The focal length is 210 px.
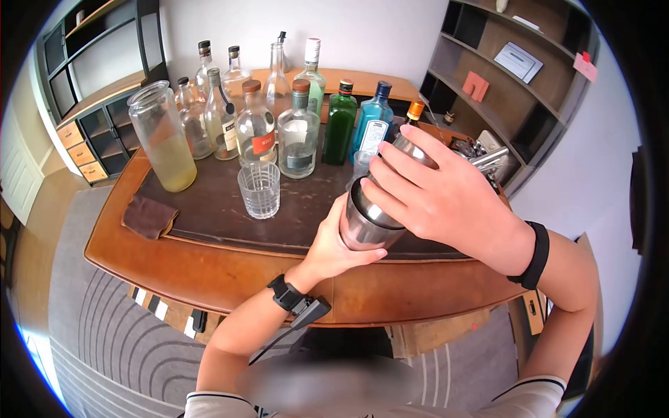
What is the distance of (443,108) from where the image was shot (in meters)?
1.468

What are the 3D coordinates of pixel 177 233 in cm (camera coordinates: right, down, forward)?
(-31.0, 7.0, 38.5)

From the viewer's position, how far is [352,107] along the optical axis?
44.8 centimetres

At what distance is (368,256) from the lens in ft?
0.869

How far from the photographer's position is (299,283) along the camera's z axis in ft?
0.952

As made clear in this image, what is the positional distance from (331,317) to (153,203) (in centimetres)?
50.3

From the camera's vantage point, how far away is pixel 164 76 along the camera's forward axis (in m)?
1.050

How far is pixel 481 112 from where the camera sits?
0.959 m

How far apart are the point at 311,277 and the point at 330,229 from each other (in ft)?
0.244

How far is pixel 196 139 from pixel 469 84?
1.626 m

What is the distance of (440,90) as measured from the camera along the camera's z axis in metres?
1.355

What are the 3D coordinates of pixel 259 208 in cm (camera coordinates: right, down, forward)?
(-11.8, 1.5, 40.5)

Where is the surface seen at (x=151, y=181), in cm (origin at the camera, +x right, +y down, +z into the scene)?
(-49.6, -5.6, 48.2)

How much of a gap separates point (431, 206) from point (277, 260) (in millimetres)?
296

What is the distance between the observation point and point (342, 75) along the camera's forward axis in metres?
1.319

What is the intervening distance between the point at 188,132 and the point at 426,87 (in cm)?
171.3

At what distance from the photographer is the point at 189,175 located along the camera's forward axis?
17.47 inches
